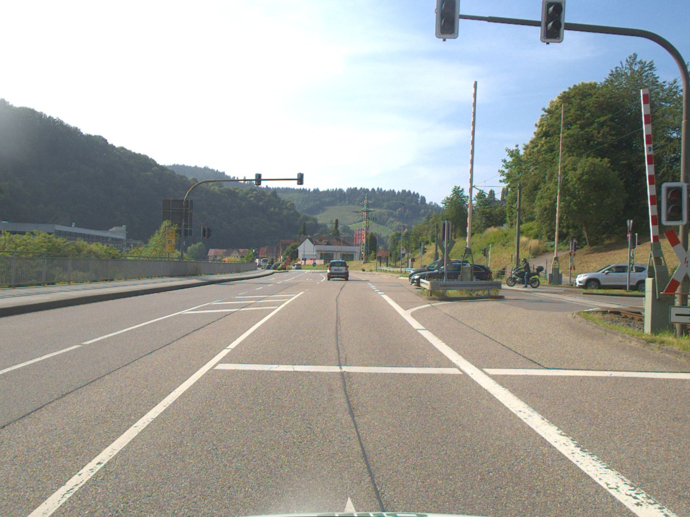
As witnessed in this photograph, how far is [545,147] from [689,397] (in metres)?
72.7

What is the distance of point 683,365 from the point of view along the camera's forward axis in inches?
416

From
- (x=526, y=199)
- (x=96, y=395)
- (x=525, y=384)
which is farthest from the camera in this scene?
(x=526, y=199)

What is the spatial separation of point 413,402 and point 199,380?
2730 mm

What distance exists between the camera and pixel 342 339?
1322cm

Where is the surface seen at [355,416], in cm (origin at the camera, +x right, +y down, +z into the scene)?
(10, 146, 678)

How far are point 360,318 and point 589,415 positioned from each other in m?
11.1

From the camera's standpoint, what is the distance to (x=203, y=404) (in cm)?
713

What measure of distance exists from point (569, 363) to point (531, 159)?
68.3 m

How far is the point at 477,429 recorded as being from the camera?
20.8 ft

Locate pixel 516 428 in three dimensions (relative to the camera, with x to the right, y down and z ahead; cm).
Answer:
(156, 147, 638)

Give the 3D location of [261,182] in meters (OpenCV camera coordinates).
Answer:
(-5.85, -5.16, 49.04)

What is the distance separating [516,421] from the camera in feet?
21.7

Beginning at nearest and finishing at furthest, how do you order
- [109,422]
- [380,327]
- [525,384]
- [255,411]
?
[109,422], [255,411], [525,384], [380,327]

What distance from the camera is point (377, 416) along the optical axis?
6743mm

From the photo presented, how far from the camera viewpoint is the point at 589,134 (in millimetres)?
74015

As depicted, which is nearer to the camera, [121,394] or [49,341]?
[121,394]

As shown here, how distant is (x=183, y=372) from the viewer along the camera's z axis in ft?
29.6

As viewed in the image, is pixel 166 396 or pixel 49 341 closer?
pixel 166 396

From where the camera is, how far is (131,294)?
86.9 ft

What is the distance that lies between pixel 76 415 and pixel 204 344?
18.3 feet

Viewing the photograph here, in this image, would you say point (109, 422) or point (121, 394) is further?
point (121, 394)

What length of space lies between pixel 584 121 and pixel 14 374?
7097cm
